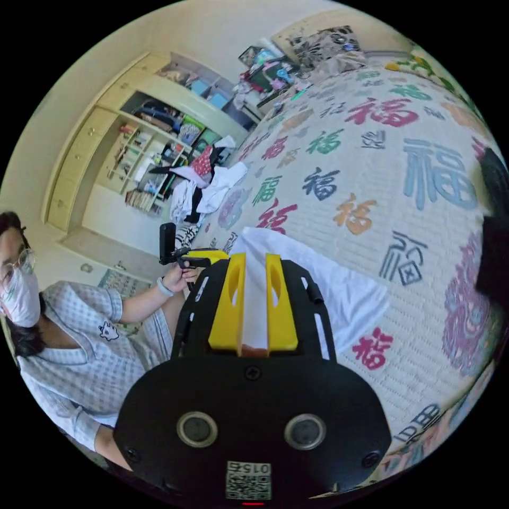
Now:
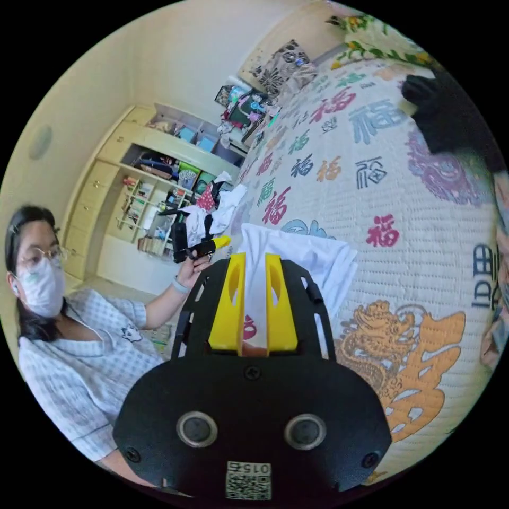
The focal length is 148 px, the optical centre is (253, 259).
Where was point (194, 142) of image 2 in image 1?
[205, 96]
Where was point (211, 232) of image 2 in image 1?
[198, 210]
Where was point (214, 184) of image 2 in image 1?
[215, 149]
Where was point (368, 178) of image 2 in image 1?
[398, 270]
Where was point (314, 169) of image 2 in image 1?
[335, 199]
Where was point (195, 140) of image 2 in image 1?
[206, 94]
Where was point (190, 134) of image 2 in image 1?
[203, 87]
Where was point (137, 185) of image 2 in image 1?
[134, 134]
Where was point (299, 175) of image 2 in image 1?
[313, 194]
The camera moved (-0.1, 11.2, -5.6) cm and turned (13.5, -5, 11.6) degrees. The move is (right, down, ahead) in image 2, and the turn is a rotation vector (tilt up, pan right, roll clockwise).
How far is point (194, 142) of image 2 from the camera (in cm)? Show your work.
In image 1: (205, 96)
Lens distortion: too large to triangulate
Depth ~ 183.5 cm
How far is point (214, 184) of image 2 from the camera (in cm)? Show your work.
In image 1: (215, 149)
Lens distortion: too large to triangulate
Depth ~ 109.6 cm
